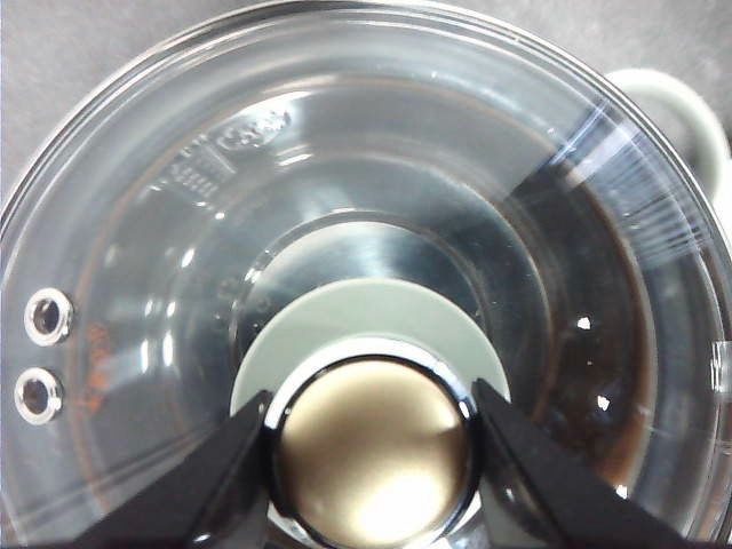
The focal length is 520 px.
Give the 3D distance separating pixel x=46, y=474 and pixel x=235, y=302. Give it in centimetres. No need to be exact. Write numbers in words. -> eleven centimetres
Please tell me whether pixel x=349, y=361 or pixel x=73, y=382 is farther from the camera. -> pixel x=73, y=382
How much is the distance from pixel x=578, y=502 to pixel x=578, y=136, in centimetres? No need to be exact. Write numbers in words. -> fourteen centimetres
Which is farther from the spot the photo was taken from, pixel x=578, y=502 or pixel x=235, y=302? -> pixel x=235, y=302
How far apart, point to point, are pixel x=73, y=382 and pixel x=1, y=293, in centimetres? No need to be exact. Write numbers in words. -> four centimetres
